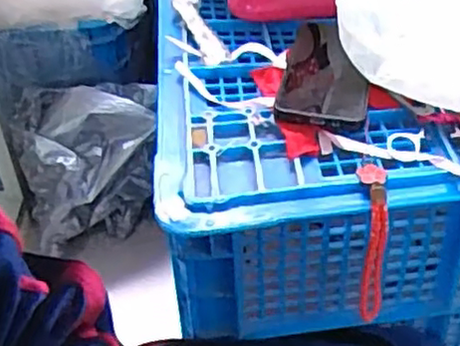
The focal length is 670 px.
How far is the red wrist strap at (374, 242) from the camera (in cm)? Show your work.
Edges: (372, 162), (374, 319)
Actual span ≈ 12.5 cm
Span in pixels = √((374 - 372)² + (319 - 162)²) = 157 px
Depth = focal length · actual span / span in pixels = 670 · 12.5 / 157 = 53.3 cm
